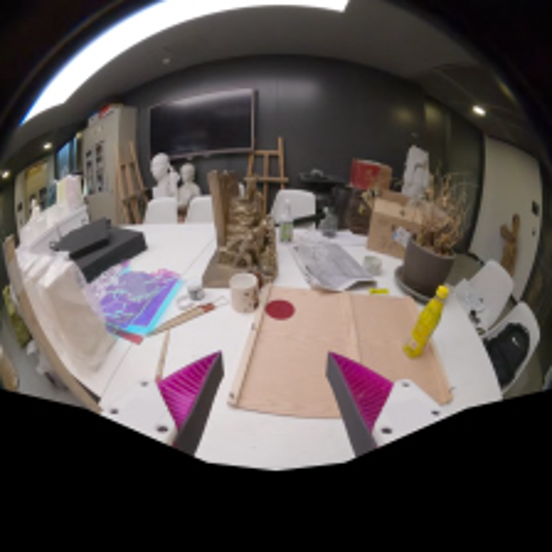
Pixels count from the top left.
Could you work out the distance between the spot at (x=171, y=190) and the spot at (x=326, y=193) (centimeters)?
Roughly 189.5 cm.
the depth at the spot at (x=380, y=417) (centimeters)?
7.1 cm from the camera.
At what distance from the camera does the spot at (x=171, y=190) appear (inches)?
About 91.2 in.
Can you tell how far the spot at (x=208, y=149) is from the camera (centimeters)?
About 222.6 cm from the camera.
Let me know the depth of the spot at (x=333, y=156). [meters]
I'd estimate 2.276 m.
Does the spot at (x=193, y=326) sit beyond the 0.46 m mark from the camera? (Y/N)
Y
